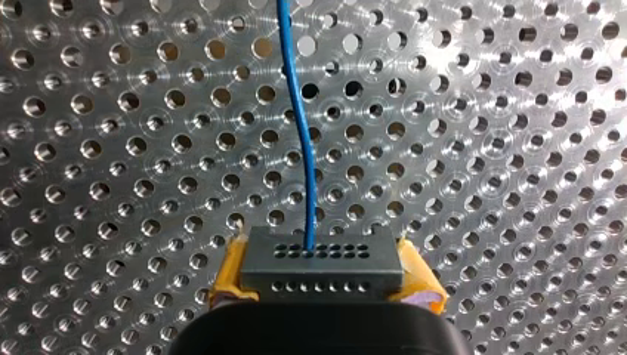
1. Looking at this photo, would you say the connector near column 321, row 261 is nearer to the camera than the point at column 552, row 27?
Yes.
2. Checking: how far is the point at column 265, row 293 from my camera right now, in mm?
Approx. 115 mm.
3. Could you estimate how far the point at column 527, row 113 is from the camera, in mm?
Approx. 214 mm.
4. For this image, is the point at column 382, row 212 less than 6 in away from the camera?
No.
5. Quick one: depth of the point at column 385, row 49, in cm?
Approx. 20.0 cm.
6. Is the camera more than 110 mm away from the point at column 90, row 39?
Yes.
